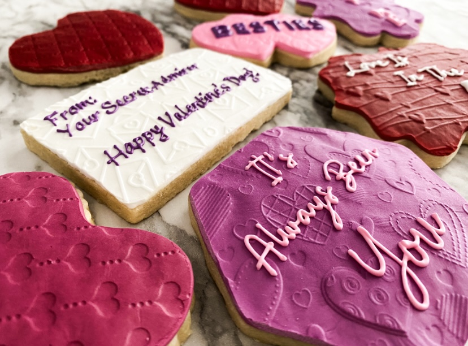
- the white rectangular cookie seen at (154, 128) max extent (cm): 10.0
- camera depth of the white rectangular cookie seen at (154, 128) (cm): 22.0
